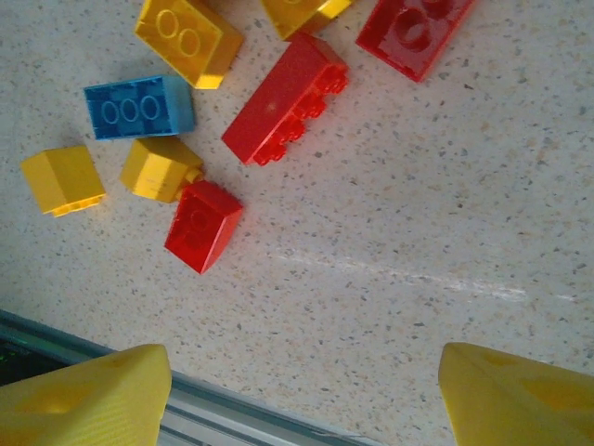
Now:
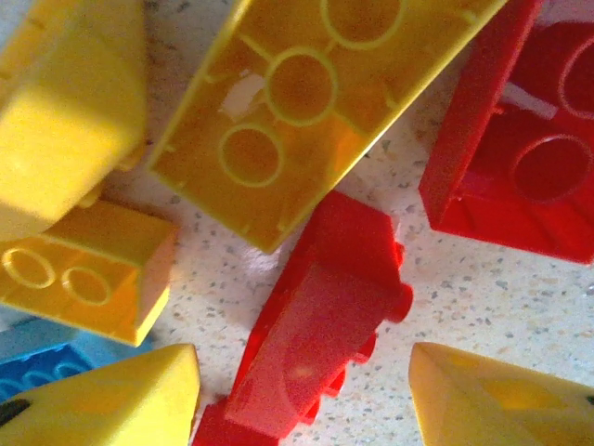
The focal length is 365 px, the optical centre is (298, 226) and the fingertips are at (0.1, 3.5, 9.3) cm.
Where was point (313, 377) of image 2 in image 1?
[275, 110]
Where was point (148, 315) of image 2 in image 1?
[208, 77]
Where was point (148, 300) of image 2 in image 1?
[213, 65]
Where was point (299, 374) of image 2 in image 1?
[269, 107]
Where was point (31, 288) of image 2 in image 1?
[161, 36]
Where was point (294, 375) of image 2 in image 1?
[266, 108]
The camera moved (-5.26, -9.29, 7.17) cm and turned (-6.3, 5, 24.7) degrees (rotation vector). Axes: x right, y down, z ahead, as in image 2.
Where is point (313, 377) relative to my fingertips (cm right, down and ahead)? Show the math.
In image 1: (275, 110)
Lens distortion: small
Corrected for the turn = (275, 110) rotated by (6.3, -5, -24.7) degrees = (184, 92)
Parallax in y = 92 − 377 = -285 px
Pixels from centre = 92 − 226 = -134 px
Depth = (focal length × move down − pixels from centre × move ahead) ÷ parallax = (365 × (-9.29) − (-134) × 7.17) ÷ (-285) = (-3390.85 − (-960.78)) ÷ (-285) = -2430.07 ÷ (-285) = 8.5 cm
Right of the camera = (x − centre x) × depth ÷ focal length = (313 − 298) × 8.5 ÷ 365 = 0.3 cm
Down from the camera = (y − centre y) × depth ÷ focal length = (377 − 226) × 8.5 ÷ 365 = 3.5 cm
From the fingertips = (right, down, depth) − fingertips = (0.3, 3.5, 8.5) − (0.1, 3.5, 9.3) = (0.2, 0.0, -0.8) cm
Between the fingers? yes
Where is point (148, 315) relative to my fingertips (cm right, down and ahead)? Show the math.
In image 1: (208, 77)
Lens distortion: small
Corrected for the turn = (208, 77) rotated by (6.3, -5, -24.7) degrees = (101, 87)
Parallax in y = 87 − 315 = -228 px
Pixels from centre = 87 − 226 = -139 px
Depth = (focal length × move down − pixels from centre × move ahead) ÷ parallax = (365 × (-9.29) − (-139) × 7.17) ÷ (-228) = (-3390.85 − (-996.63)) ÷ (-228) = -2394.22 ÷ (-228) = 10.5 cm
Right of the camera = (x − centre x) × depth ÷ focal length = (148 − 298) × 10.5 ÷ 365 = -4.3 cm
Down from the camera = (y − centre y) × depth ÷ focal length = (315 − 226) × 10.5 ÷ 365 = 2.6 cm
From the fingertips = (right, down, depth) − fingertips = (-4.3, 2.6, 10.5) − (0.1, 3.5, 9.3) = (-4.4, -0.9, 1.2) cm
Between the fingers? maybe
